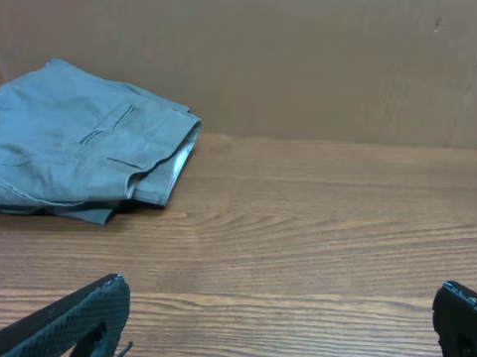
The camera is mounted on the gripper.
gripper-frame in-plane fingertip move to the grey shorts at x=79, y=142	left by 0.256 m, down by 0.061 m
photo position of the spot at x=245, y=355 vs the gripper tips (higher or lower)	lower
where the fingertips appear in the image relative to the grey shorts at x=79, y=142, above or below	below
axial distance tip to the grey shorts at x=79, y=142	0.306 m
